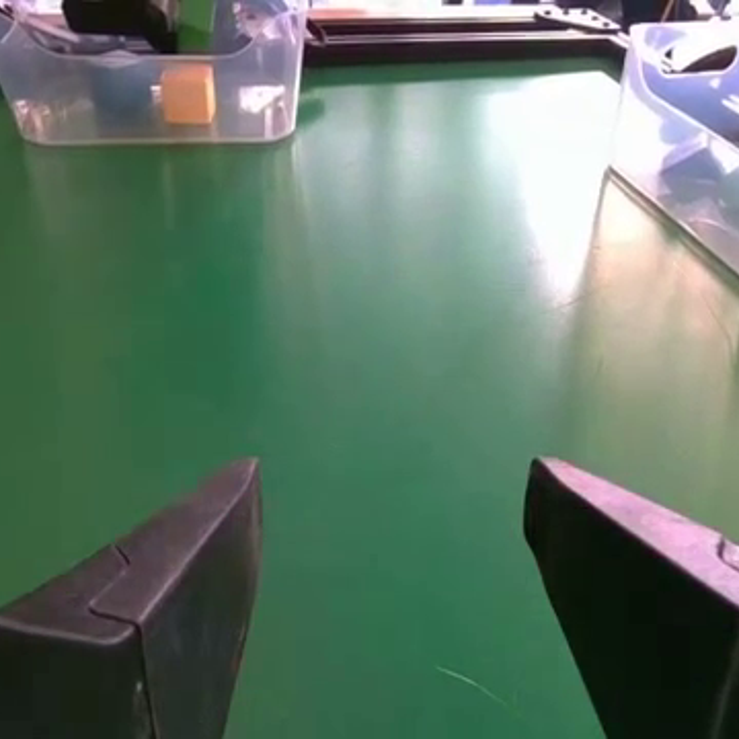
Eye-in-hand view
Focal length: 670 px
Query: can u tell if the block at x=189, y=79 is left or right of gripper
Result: Left.
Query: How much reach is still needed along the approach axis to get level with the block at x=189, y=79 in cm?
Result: Roughly 36.3 cm.
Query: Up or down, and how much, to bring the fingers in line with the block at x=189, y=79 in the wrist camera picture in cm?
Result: Up by 8.1 cm.
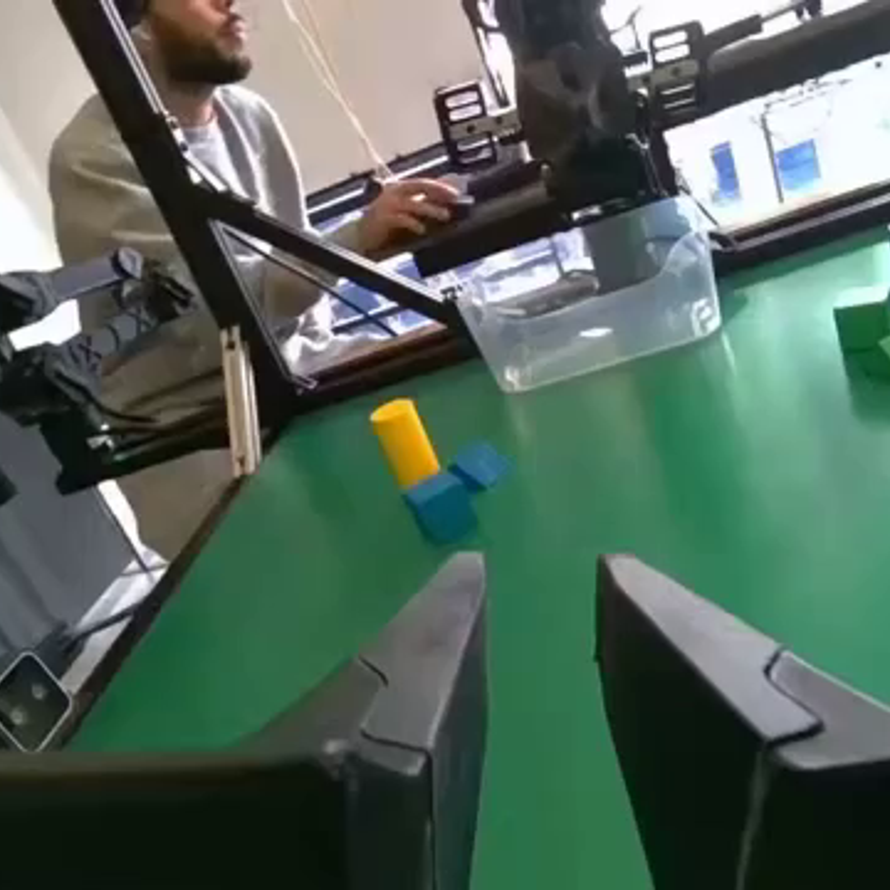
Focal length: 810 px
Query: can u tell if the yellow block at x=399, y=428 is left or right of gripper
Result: Left.
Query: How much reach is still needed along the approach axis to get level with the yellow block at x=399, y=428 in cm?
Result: Roughly 40.6 cm.
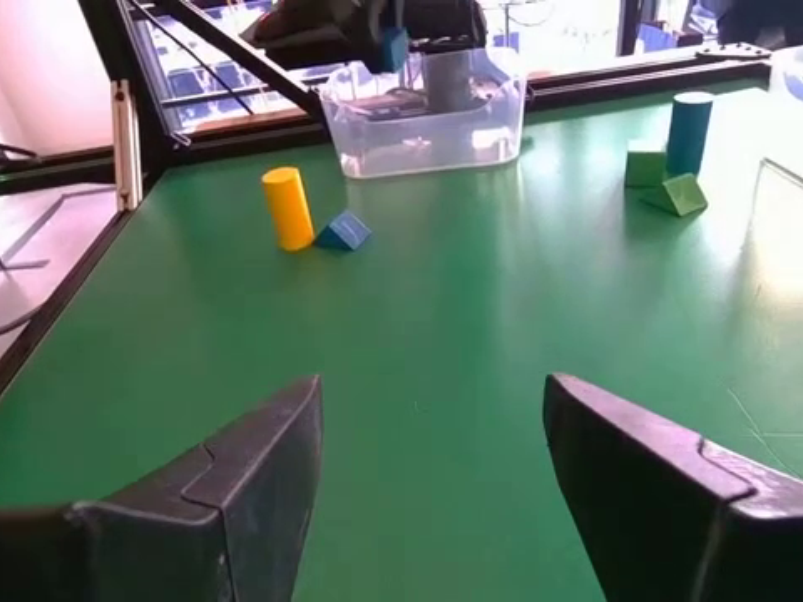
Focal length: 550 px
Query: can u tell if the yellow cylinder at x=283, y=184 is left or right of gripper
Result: Left.
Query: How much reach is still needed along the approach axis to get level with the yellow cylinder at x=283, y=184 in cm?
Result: Roughly 33.3 cm.
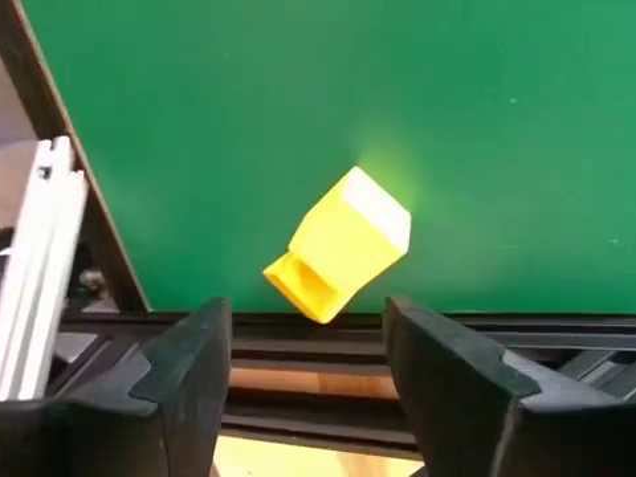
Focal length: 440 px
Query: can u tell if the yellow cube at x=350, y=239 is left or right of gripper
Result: Right.
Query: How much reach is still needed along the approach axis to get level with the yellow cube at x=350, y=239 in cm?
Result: Roughly 4.6 cm.
